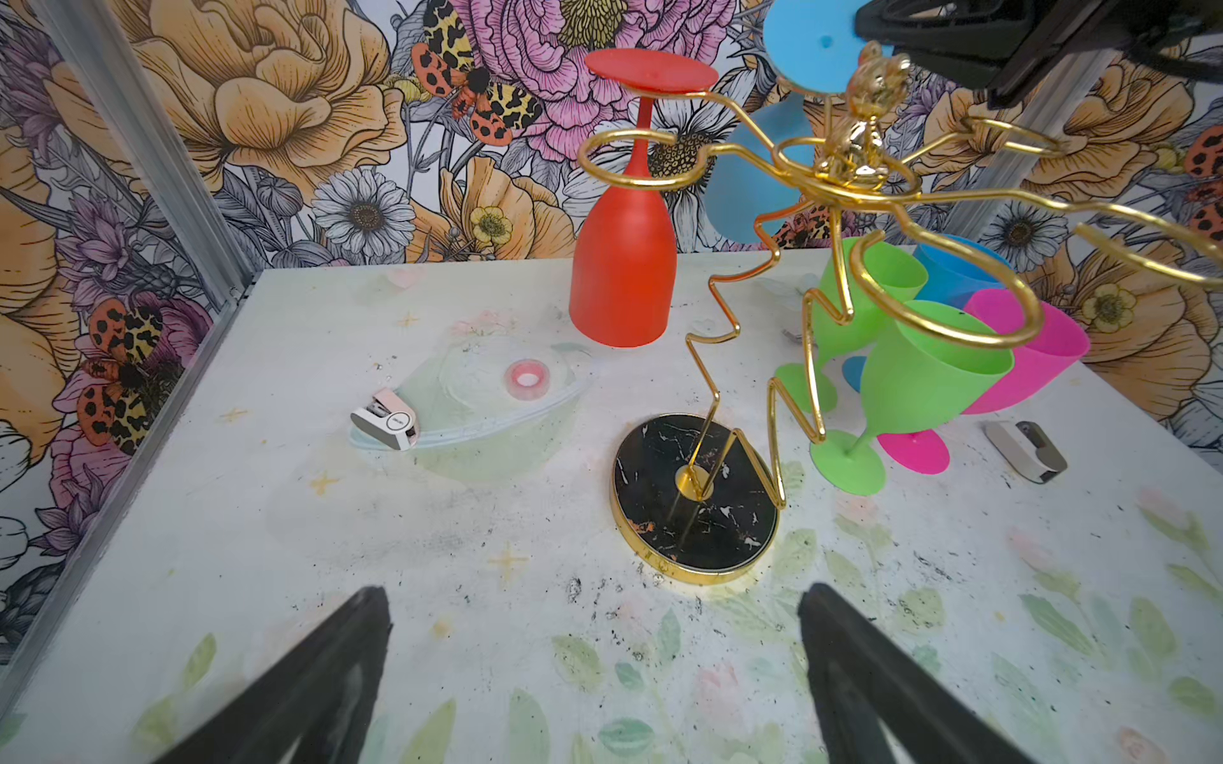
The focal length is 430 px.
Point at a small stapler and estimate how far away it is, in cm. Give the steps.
Position in the image: (384, 420)
Endpoints: (369, 403), (413, 444)
Apparent size = √((413 − 369)² + (444 − 403)²) = 60 px
Real size ≈ 5.9 cm
Depth = focal length × real size / apparent size = 430 × 5.9 / 60 = 42.3 cm
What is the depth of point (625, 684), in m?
0.31
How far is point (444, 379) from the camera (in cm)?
48.5
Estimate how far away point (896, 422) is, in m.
0.36
